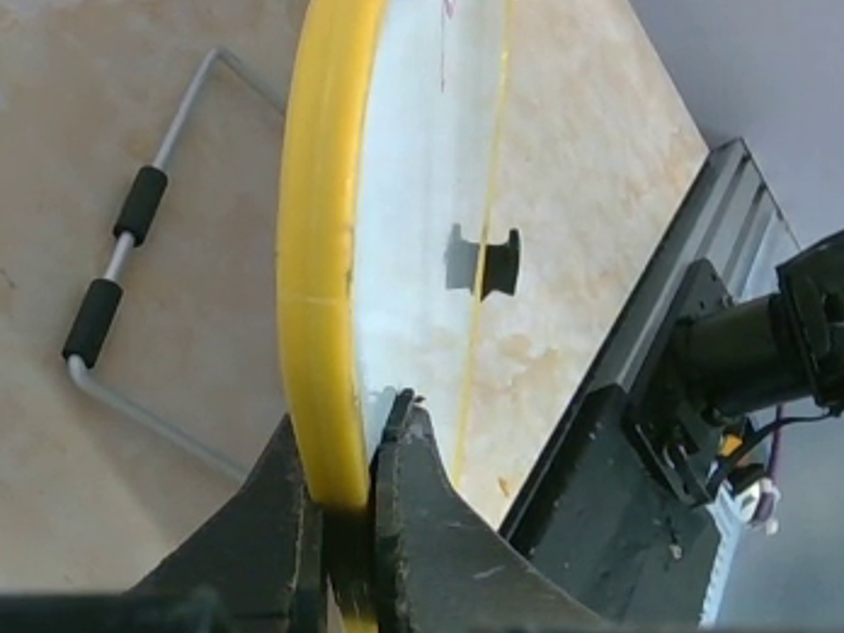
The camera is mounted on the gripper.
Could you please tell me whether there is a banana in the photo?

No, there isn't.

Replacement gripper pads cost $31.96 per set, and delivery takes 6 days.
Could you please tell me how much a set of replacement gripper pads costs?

$31.96 per set

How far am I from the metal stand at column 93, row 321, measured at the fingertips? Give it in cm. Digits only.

15.0

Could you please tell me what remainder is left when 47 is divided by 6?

The remainder is 5.

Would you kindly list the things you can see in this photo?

Dark gripper jaws, yellow-rimmed clear object, bent metal rod with black sleeves, small black spool-shaped piece, beige surface, black machinery

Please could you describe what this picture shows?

Dark gripper jaws hold the yellow edge of a curved, see-through object above a mottled beige surface, with a bent metal rod on the left and black machinery on the right.

